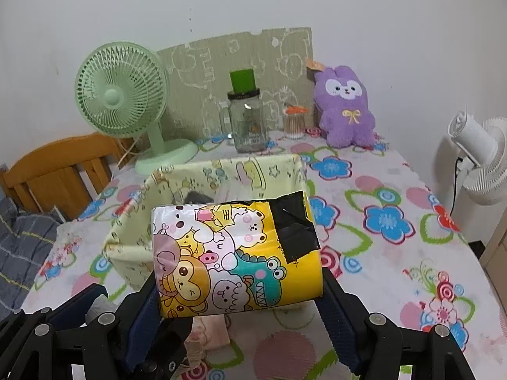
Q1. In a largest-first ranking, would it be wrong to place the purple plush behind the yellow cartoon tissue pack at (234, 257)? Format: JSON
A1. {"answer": "yes"}

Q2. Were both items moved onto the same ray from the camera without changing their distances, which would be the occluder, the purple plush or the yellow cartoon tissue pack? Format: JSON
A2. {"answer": "the yellow cartoon tissue pack"}

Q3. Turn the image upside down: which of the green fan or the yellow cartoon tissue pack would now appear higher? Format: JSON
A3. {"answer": "the yellow cartoon tissue pack"}

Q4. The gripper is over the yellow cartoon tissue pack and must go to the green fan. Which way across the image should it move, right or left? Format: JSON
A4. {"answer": "left"}

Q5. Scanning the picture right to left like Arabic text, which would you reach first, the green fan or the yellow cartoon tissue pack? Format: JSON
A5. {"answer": "the yellow cartoon tissue pack"}

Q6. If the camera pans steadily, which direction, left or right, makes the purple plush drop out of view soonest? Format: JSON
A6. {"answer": "left"}

